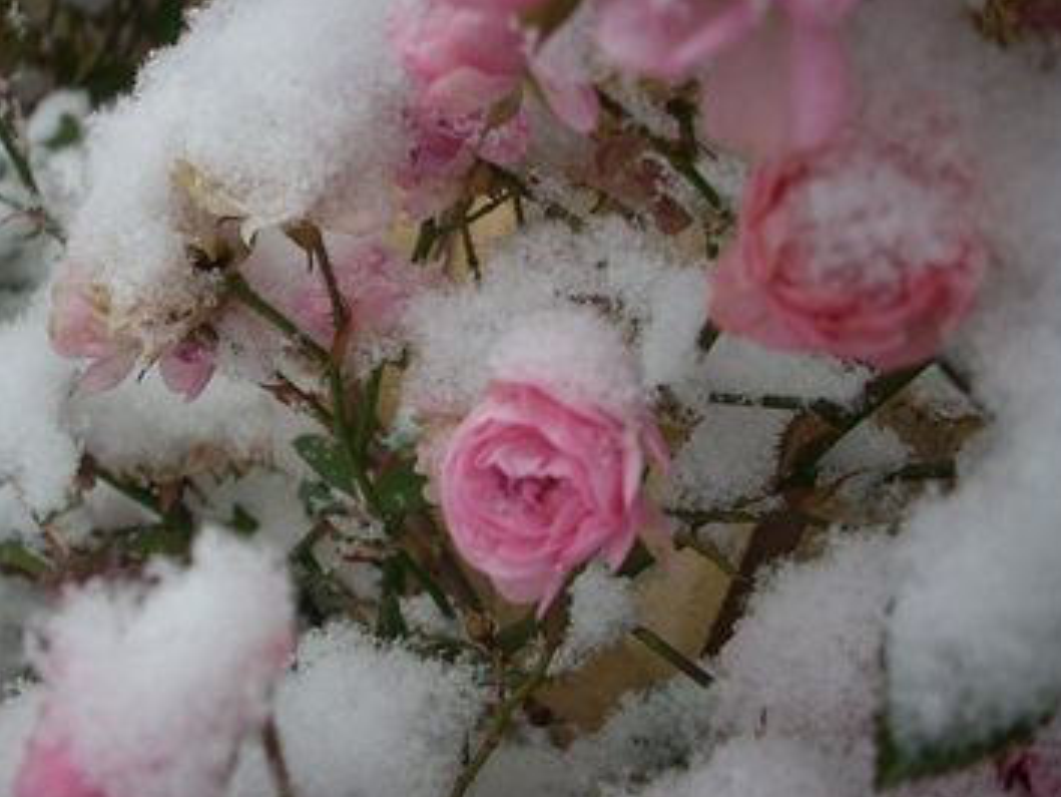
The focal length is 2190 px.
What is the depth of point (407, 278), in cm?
46.8
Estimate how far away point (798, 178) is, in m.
0.35
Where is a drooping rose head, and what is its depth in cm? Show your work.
Position in the image: (551, 458)
Endpoints: (512, 600), (587, 311)
Size in pixels = sqrt((587 - 512)^2 + (600 - 311)^2) = 299 px
Real size ≈ 5.3 cm
Distance from the camera = focal length * real size / size in pixels = 2190 * 5.3 / 299 = 38.8 cm
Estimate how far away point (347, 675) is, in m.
0.49
